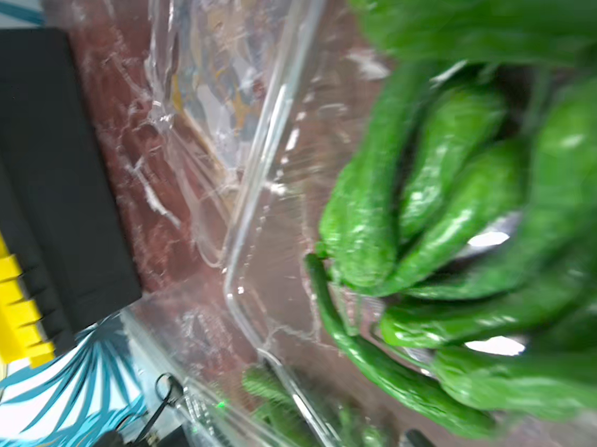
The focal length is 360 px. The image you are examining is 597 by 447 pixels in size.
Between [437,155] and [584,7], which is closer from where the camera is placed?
[584,7]

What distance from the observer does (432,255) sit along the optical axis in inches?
4.83

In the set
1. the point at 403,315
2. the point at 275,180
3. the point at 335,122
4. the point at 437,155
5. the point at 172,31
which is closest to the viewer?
the point at 437,155

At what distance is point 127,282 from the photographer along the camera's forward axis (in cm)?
46.9

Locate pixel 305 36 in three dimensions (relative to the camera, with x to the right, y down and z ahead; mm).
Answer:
(2, -77, 165)

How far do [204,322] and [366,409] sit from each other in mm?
200

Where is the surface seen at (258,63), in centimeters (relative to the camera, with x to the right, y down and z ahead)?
(-2.2, -7.7, 19.0)

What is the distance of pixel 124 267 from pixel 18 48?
258 mm

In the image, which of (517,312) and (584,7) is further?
(517,312)

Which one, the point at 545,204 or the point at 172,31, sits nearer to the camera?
the point at 545,204

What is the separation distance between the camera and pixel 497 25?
0.083 meters

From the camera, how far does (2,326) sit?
14.45 inches

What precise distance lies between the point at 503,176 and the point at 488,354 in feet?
0.174

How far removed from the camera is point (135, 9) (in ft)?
0.858

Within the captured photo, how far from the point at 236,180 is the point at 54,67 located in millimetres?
297

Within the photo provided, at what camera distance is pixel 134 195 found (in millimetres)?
392

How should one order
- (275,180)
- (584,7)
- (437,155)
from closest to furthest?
(584,7) → (437,155) → (275,180)

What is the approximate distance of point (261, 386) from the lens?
0.278 m

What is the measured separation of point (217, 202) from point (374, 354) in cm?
15.7

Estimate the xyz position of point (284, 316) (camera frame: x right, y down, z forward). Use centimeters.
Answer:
(-1.1, 6.1, 24.8)

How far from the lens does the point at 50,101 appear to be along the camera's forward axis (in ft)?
1.231

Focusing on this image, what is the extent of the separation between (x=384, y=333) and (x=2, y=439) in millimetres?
767

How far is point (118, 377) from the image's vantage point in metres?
0.703
